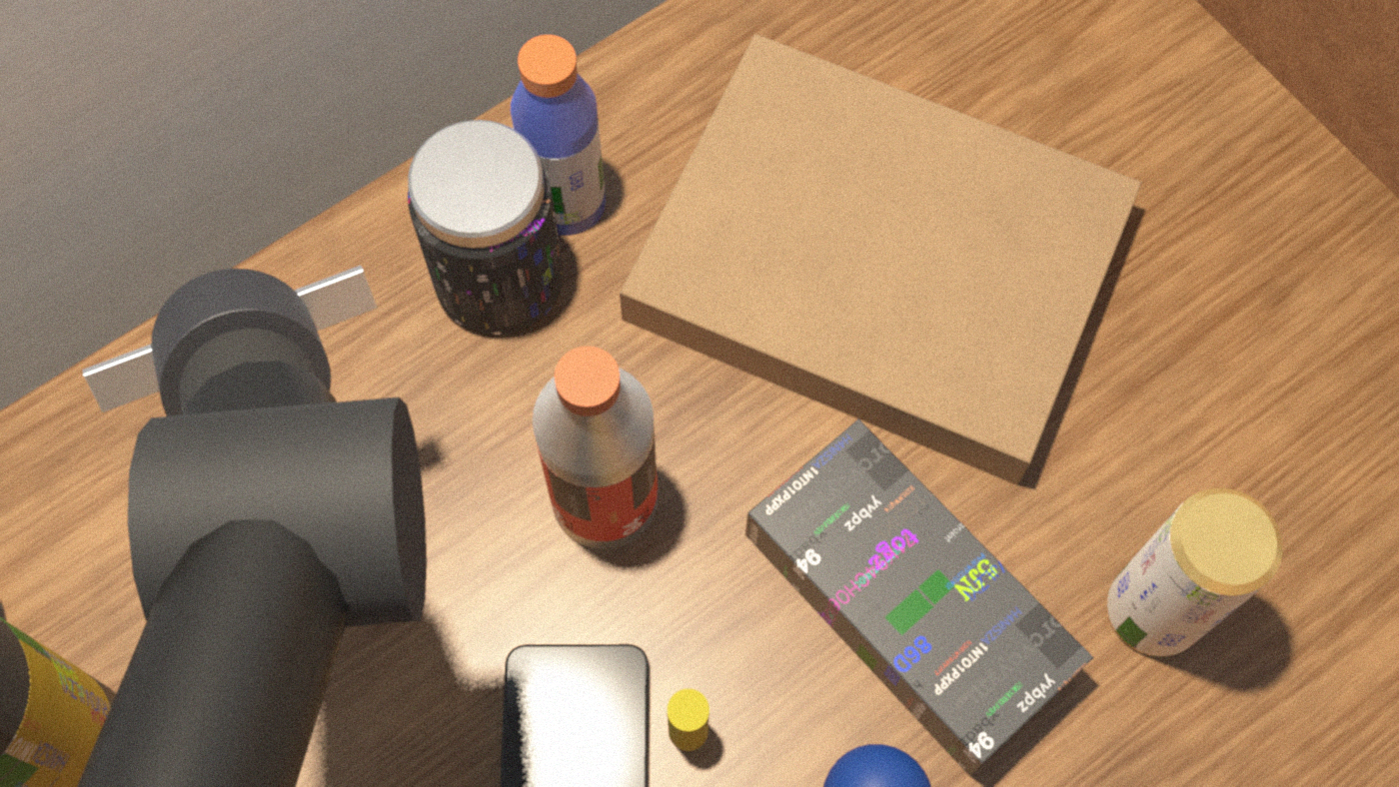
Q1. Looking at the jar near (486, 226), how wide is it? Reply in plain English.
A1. Edge to edge, the jar near (486, 226) spans 2.9 in.

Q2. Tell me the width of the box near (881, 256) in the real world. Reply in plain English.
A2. For the box near (881, 256), the width is 9.7 in.

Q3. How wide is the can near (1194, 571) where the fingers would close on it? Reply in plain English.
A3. To fit around the can near (1194, 571), the fingers should spread 2.0 in.

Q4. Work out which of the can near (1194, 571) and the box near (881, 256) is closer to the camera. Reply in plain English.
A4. In the depth comparison of the can near (1194, 571) and the box near (881, 256), the closer one is the can.

